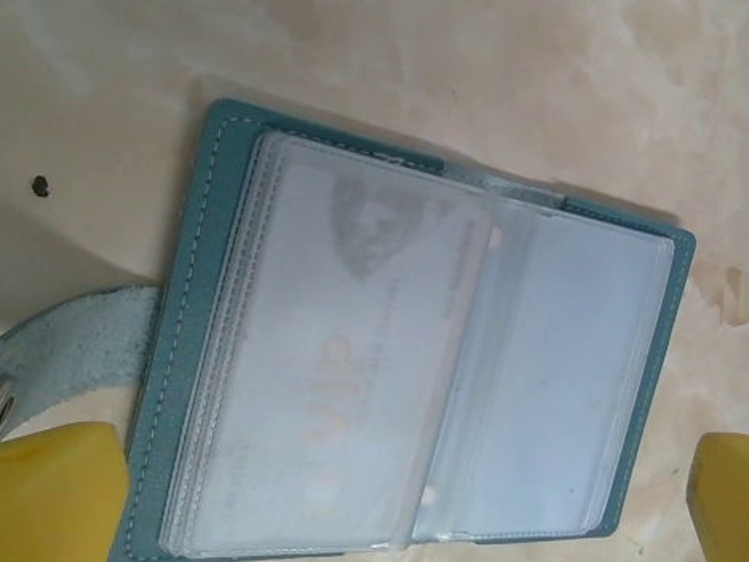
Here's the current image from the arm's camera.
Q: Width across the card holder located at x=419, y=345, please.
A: 4.0in.
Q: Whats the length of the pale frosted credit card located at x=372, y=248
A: 3.7in.
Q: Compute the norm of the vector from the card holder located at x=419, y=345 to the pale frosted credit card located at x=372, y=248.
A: 1.1in.
